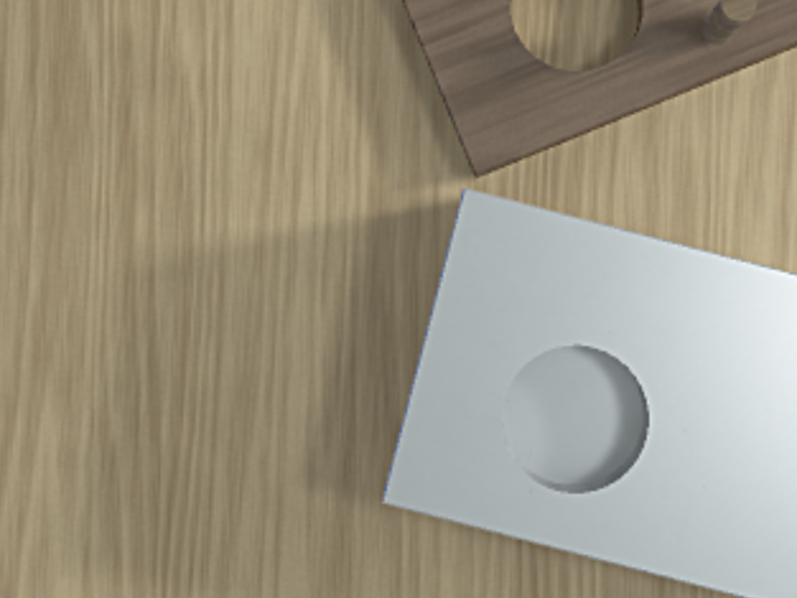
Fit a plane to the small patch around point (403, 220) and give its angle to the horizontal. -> 0 degrees.
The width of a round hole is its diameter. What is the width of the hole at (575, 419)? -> 30 mm.
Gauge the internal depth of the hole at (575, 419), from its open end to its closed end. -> 13 mm.
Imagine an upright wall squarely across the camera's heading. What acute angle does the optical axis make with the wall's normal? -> 86 degrees.
